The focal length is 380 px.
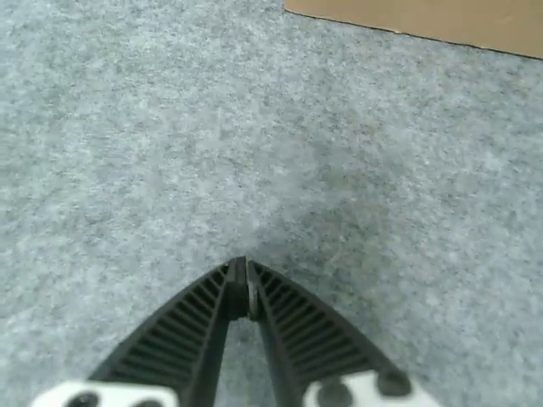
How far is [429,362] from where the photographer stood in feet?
0.507

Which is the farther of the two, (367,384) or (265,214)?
(265,214)

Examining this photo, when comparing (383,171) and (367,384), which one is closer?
(367,384)

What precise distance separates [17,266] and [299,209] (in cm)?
11.3

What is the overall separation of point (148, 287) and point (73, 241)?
35mm

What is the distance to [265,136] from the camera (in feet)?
0.581

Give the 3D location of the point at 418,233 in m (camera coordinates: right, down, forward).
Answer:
(0.069, 0.015, 0.171)

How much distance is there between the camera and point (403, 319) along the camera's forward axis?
15.9 centimetres

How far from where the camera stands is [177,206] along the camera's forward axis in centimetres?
16.2

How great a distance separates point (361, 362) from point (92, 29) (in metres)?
0.184

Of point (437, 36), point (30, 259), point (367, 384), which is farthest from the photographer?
point (437, 36)

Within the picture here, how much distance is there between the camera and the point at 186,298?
10.6cm

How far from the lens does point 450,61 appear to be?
0.200 meters

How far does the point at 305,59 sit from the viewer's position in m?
0.193

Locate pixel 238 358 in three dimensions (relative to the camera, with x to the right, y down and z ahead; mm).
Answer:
(-9, 59, 144)

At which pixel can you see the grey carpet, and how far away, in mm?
(170, 127), 173 mm

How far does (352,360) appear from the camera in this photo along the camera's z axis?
81mm

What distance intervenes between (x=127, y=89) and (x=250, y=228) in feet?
0.278
